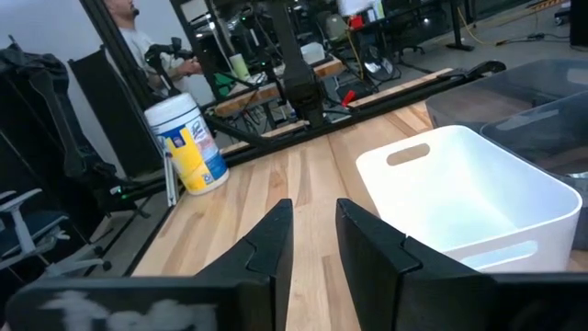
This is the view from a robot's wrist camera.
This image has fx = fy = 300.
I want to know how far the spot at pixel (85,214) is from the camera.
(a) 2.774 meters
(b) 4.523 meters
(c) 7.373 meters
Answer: (a) 2.774 meters
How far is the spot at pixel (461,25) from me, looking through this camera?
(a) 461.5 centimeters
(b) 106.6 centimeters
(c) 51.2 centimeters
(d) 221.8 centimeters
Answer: (a) 461.5 centimeters
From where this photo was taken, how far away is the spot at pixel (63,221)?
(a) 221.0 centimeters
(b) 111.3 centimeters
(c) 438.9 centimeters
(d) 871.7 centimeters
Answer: (a) 221.0 centimeters
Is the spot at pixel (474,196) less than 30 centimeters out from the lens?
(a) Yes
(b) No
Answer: (b) No
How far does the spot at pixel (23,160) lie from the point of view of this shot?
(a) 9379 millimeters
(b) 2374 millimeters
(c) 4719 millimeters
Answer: (b) 2374 millimeters
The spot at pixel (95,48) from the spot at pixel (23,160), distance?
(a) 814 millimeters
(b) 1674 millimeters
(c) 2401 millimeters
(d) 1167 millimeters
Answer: (d) 1167 millimeters
